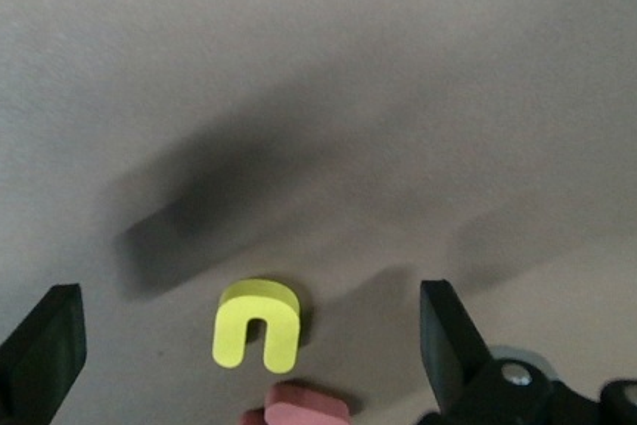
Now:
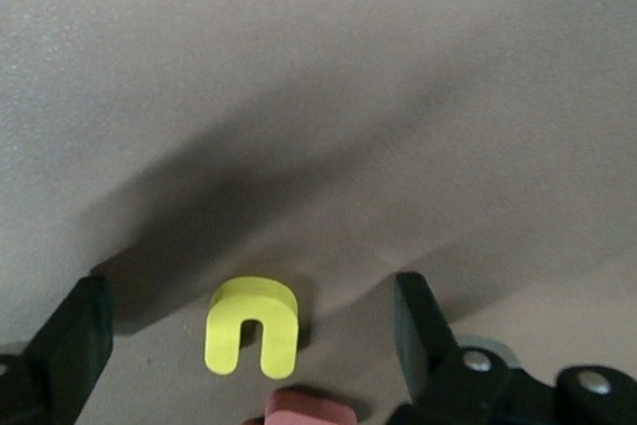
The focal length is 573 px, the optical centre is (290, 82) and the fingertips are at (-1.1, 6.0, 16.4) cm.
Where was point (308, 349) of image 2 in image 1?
[309, 345]
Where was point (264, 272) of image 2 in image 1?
[268, 269]
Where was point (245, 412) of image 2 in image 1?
[248, 402]
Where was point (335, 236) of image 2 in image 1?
[338, 233]
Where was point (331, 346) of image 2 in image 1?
[329, 343]
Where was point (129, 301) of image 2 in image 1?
[138, 293]
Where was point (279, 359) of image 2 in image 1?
[281, 355]
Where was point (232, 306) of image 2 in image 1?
[240, 305]
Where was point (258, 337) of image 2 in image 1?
[263, 334]
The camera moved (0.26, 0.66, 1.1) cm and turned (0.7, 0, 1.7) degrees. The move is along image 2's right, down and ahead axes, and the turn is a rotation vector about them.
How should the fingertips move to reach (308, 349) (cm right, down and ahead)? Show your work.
In image 1: (309, 345)
Lens distortion: small
Corrected for the turn = (309, 345) rotated by (-0.7, 0, -1.7) degrees = (317, 353)
Disparity in x = 317 - 308 = 9 px, too small to triangulate
Estimated depth: about 15.3 cm
Right of the camera = (x - centre x) * depth / focal length = (308 - 290) * 15.3 / 573 = 0.5 cm
Down from the camera = (y - centre y) * depth / focal length = (349 - 82) * 15.3 / 573 = 7.1 cm
From the fingertips = (right, down, depth) - fingertips = (0.5, 7.1, 15.3) - (-1.1, 6.0, 16.4) = (1.6, 1.1, -1.1) cm
Would closing now pinch that exact spot? maybe
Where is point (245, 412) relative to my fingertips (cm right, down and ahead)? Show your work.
In image 1: (248, 402)
Lens distortion: small
Corrected for the turn = (248, 402) rotated by (-0.7, 0, -1.7) degrees = (257, 412)
Disparity in x = 257 - 245 = 12 px
Pixels from centre = 257 - 290 = -33 px
Depth = (focal length * move right - pixels from centre * move ahead) / disparity = (573 * 0.26 - (-33) * 1.1) / 12 = (148.98 - (-36.3)) / 12 = 185.28 / 12 = 15.4 cm
Right of the camera = (x - centre x) * depth / focal length = (245 - 290) * 15.4 / 573 = -1.2 cm
Down from the camera = (y - centre y) * depth / focal length = (412 - 82) * 15.4 / 573 = 8.9 cm
From the fingertips = (right, down, depth) - fingertips = (-1.2, 8.9, 15.4) - (-1.1, 6.0, 16.4) = (-0.1, 2.9, -1.0) cm
Would closing now pinch that exact spot? no
